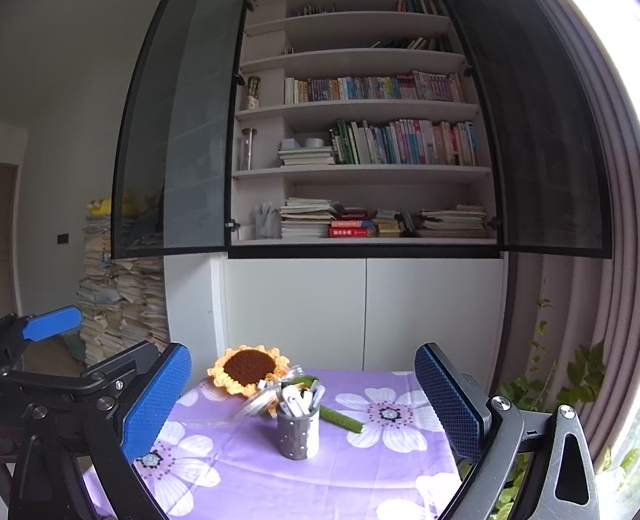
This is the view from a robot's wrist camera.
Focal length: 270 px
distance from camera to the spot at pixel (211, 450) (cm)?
36.7 cm
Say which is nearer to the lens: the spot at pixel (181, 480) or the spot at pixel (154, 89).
the spot at pixel (181, 480)
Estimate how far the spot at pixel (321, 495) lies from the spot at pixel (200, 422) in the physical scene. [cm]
29.2 cm
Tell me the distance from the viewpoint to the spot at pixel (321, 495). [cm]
28.7 cm
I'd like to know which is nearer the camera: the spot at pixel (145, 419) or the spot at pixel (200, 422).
the spot at pixel (145, 419)
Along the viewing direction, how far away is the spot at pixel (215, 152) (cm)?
89.8 cm
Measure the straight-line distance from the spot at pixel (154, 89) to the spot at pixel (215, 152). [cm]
36.4 cm
